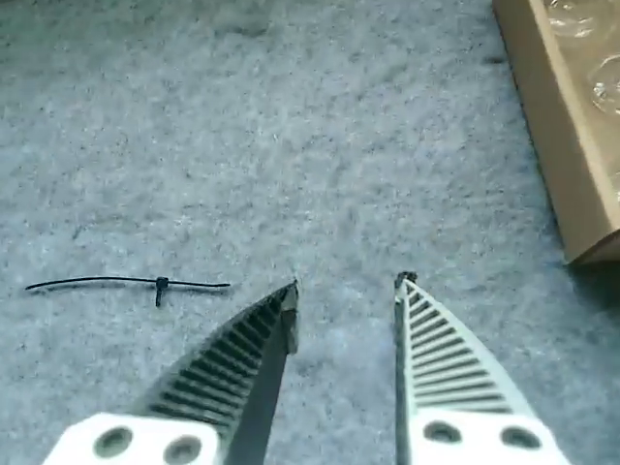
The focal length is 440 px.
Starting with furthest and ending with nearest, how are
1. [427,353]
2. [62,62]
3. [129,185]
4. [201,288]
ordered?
1. [62,62]
2. [129,185]
3. [201,288]
4. [427,353]

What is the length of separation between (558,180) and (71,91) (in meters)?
0.272

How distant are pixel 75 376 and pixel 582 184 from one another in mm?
231

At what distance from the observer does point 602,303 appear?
0.176 m

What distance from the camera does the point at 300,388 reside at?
18.6cm

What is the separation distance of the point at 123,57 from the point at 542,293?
0.867 ft

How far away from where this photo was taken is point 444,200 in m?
0.203

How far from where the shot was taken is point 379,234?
7.97 inches

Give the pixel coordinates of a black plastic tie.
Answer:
(160, 283)

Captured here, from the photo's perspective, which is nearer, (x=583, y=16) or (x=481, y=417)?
(x=481, y=417)

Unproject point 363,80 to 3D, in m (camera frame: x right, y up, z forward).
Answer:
(0.029, 0.080, 0.232)

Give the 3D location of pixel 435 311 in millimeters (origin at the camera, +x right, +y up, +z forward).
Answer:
(33, -21, 114)

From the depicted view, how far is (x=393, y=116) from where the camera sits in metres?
0.222

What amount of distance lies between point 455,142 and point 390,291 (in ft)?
0.260

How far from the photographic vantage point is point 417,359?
97 mm

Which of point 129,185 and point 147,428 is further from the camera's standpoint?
point 129,185

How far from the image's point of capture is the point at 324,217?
0.210 m

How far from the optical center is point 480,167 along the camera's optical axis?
205 millimetres
